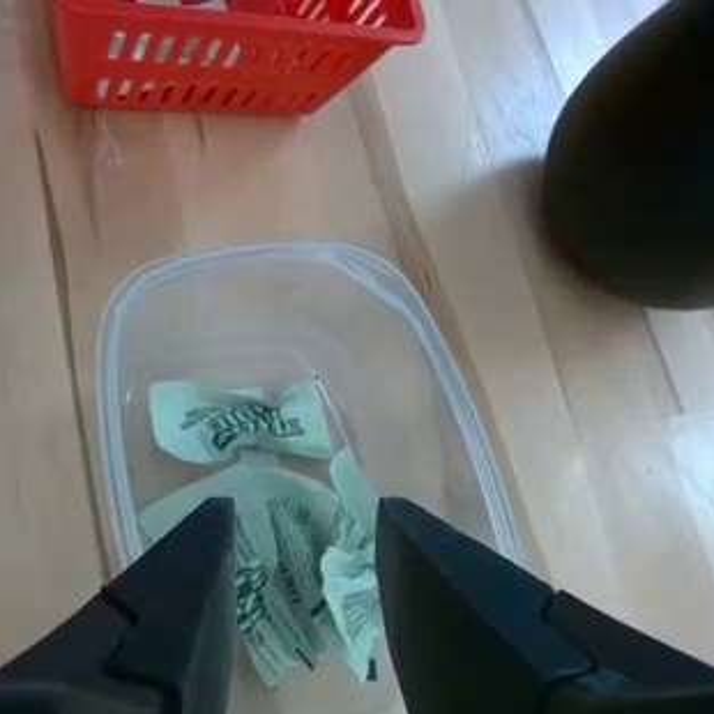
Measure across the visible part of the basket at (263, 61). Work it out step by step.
Actual size ≈ 9.6 cm
Edges: (58, 57), (378, 57)
Size in the image = 378 − 58 = 320 px
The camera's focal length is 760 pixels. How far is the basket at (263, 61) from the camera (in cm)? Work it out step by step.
Distance from the camera = focal length × actual size / size in the image = 760 × 9.6 / 320 = 22.8 cm
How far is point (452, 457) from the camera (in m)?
0.252
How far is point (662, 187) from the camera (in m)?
0.236
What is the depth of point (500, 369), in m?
0.269
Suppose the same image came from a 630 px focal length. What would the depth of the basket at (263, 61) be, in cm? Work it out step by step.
Distance from the camera = focal length × actual size / size in the image = 630 × 9.6 / 320 = 18.9 cm
